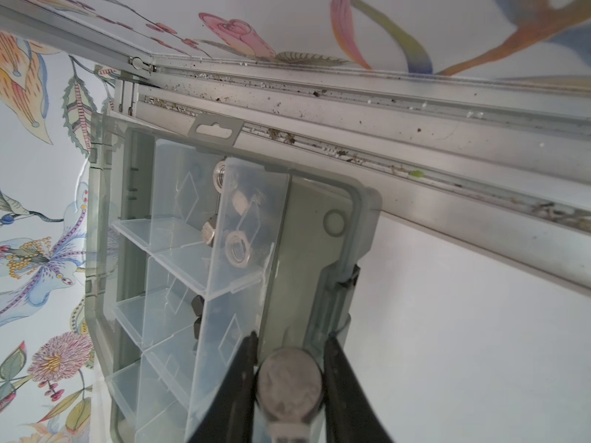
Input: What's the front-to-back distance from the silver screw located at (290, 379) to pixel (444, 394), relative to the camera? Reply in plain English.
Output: With the silver screw located at (290, 379) set to zero depth, pixel (444, 394) sits at 56mm.
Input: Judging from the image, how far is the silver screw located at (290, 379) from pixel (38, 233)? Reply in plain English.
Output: The distance from the silver screw located at (290, 379) to pixel (38, 233) is 460mm.
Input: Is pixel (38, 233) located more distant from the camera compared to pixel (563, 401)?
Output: Yep.
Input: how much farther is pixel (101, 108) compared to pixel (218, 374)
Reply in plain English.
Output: From the camera, pixel (101, 108) is more distant than pixel (218, 374) by 180mm.
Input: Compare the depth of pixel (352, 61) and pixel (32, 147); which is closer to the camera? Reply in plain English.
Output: In the depth comparison of pixel (352, 61) and pixel (32, 147), the closer one is pixel (352, 61).
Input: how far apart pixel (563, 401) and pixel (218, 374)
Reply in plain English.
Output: The straight-line distance between pixel (563, 401) and pixel (218, 374) is 167mm.
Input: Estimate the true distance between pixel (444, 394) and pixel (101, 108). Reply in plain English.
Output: The vector from pixel (444, 394) to pixel (101, 108) has a length of 472mm.
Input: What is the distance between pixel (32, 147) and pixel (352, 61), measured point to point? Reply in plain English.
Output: A string stretched from pixel (32, 147) to pixel (352, 61) would measure 404mm.
